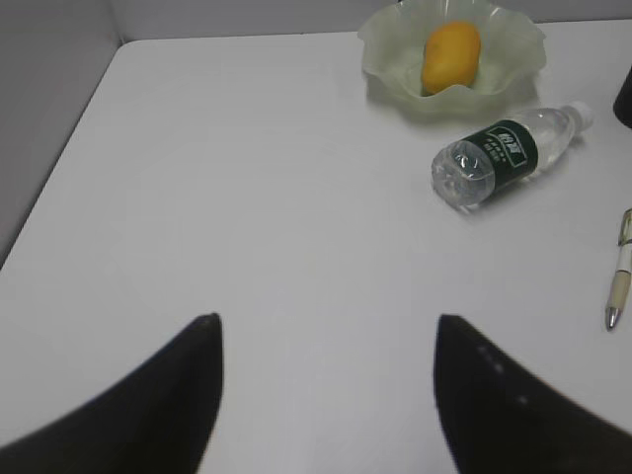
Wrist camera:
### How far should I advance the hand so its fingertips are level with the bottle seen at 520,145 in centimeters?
about 32.4 cm

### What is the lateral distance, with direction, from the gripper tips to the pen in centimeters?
right by 22.9 cm

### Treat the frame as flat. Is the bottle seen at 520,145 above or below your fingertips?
above

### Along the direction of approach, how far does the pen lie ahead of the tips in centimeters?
about 23.6 cm

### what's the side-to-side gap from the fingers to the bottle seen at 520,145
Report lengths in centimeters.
right by 17.4 cm

